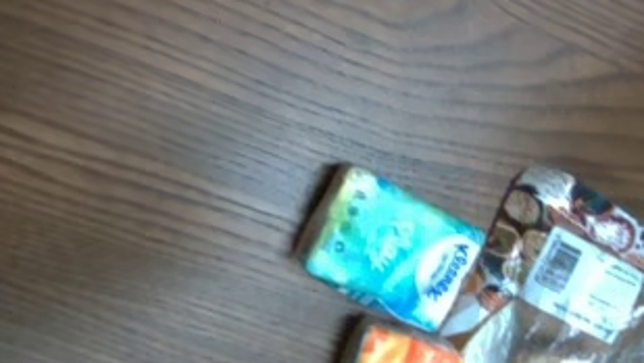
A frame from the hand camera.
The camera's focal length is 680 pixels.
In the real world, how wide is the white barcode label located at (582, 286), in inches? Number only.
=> 2.0
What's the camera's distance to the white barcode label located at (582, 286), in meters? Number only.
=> 0.325
